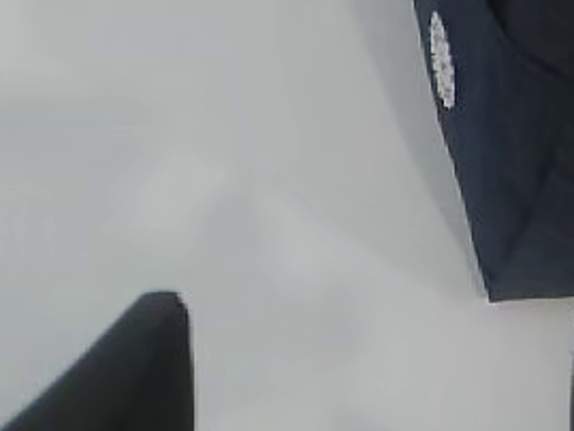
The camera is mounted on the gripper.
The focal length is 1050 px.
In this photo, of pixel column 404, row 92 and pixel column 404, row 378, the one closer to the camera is pixel column 404, row 378.
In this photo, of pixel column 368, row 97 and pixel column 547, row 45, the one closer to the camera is pixel column 547, row 45.
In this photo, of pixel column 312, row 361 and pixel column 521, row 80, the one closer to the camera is pixel column 521, row 80.
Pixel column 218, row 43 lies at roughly 43.7 cm from the camera.
